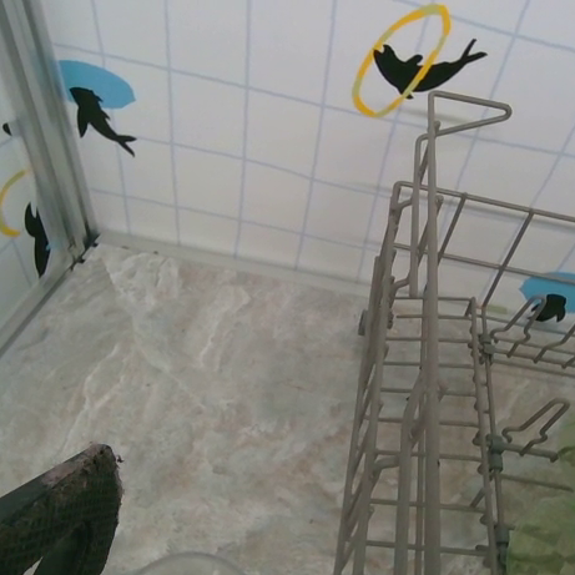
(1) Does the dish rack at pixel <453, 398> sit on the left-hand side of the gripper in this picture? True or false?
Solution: False.
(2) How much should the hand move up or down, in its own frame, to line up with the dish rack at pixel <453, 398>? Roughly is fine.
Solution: Down 22 centimetres.
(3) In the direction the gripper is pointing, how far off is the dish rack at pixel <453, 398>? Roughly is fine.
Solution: 30 centimetres.
